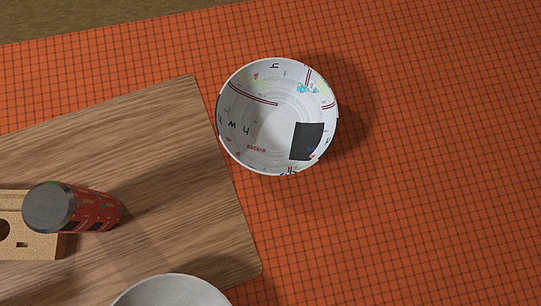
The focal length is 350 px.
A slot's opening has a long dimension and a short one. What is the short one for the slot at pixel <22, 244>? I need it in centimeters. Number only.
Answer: 0.6
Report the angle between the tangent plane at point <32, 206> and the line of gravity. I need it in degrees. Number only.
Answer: 90
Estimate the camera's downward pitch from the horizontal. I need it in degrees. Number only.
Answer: 77
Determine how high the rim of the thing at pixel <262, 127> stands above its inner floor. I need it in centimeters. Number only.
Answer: 5.0
